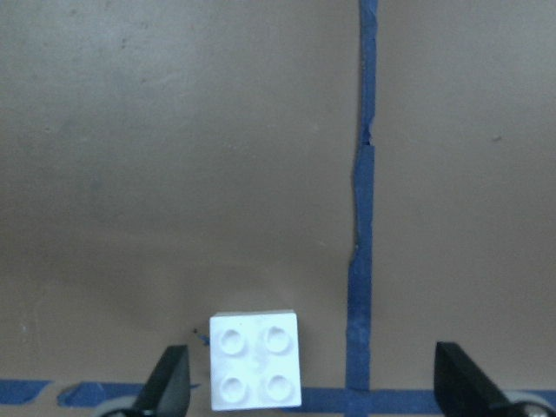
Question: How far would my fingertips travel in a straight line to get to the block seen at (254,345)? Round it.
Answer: 3 cm

